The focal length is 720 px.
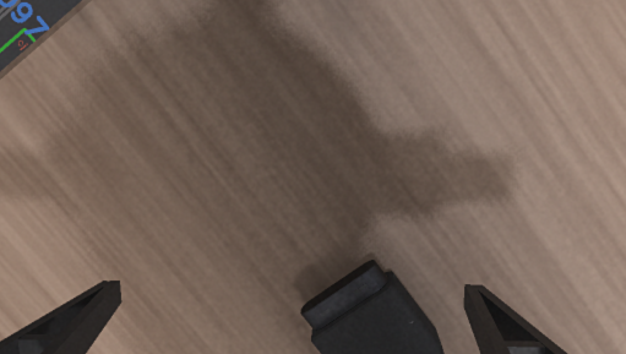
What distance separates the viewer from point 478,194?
19.2cm

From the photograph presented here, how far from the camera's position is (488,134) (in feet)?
0.618

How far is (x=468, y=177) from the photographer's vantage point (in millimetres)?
191

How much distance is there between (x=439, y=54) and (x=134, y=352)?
0.121 meters

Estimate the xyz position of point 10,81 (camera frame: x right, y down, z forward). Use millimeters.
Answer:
(-80, -25, 191)

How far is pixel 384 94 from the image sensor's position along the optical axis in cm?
18.7

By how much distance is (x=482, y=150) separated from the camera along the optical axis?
19.0 centimetres

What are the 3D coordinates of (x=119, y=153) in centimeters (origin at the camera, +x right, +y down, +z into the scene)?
(-5.2, -0.6, 19.4)

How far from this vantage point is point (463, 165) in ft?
0.626

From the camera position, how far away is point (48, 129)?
0.194 metres

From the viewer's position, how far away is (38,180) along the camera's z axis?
0.197m

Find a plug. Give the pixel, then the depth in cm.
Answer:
(374, 335), 19.0 cm

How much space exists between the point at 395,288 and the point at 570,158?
0.189ft
